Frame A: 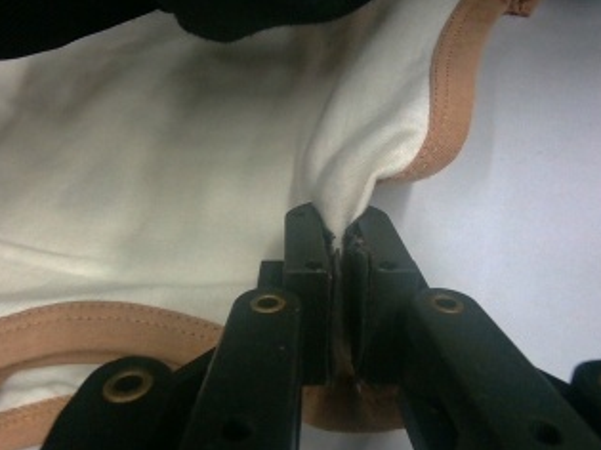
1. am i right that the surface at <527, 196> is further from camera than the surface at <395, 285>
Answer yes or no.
Yes
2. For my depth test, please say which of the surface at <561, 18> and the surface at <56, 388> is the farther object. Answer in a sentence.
The surface at <561, 18> is deeper.
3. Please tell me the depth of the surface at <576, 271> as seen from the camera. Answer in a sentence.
I'd estimate 13.6 cm.
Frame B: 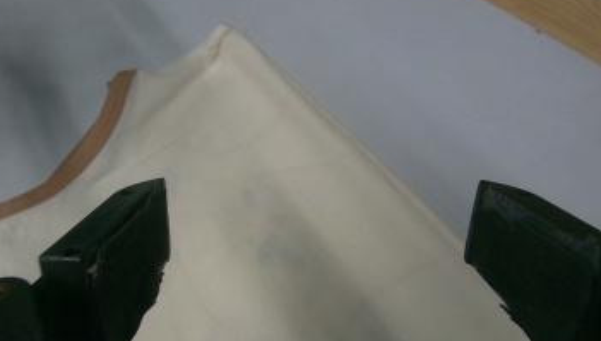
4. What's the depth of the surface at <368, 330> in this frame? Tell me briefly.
Approximately 16.3 cm.
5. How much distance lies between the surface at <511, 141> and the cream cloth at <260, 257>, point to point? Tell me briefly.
Straight line: 14.7 cm.
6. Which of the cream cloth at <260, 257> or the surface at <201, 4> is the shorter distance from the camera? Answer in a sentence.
The cream cloth at <260, 257> is in front.
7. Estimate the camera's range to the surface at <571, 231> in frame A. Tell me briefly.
About 14.0 cm.
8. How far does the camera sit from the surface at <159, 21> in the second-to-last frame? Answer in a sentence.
The camera is 16.5 cm from the surface at <159, 21> in the second-to-last frame.
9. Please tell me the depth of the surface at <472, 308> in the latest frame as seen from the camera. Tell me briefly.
Approximately 16.4 cm.
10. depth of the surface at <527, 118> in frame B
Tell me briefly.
21.2 cm from the camera.
